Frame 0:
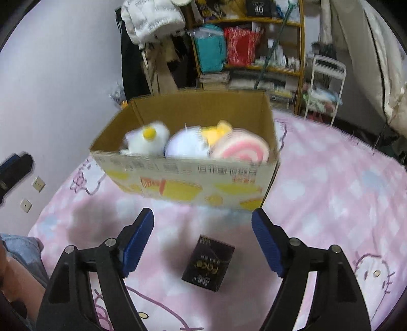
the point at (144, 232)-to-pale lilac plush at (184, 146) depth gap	0.08 meters
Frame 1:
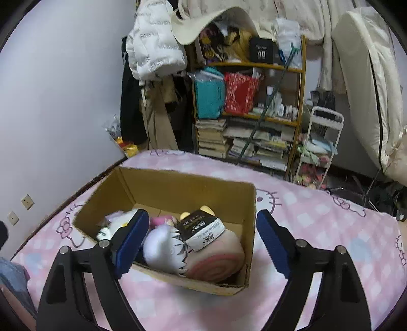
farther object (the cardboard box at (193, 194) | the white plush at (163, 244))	the cardboard box
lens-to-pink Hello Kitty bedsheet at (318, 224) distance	0.26 meters
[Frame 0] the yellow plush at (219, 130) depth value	0.24 meters
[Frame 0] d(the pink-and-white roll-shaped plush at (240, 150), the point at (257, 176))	0.04 meters
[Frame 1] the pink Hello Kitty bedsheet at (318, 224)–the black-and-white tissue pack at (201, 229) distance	0.28 meters
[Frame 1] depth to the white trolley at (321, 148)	0.67 meters
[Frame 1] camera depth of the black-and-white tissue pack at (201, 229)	0.16 meters
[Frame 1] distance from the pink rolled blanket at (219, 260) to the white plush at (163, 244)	0.06 meters
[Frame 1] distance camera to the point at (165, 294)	0.18 meters
